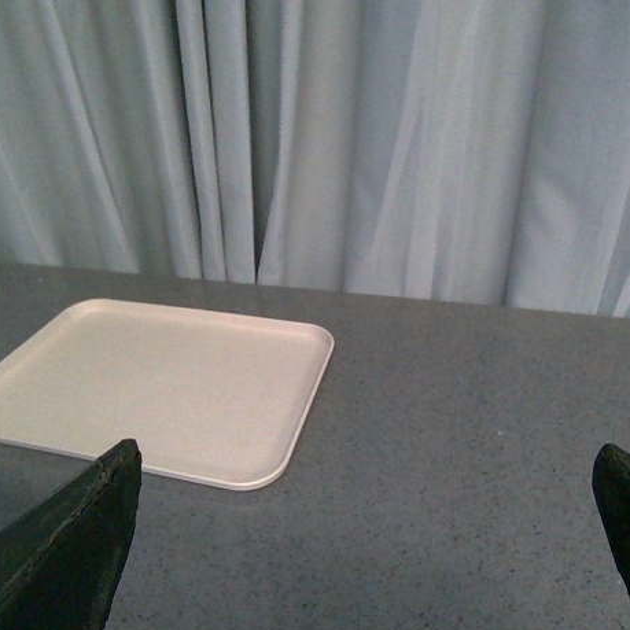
(1) Give the lateral move that would center the gripper on the plate at pixel column 157, row 385. Answer in centimetres.
Solution: Left 16.7 cm.
(2) how far forward must the claw go to be level with the plate at pixel column 157, row 385
Answer in centimetres.
Solution: Approx. 34.9 cm.
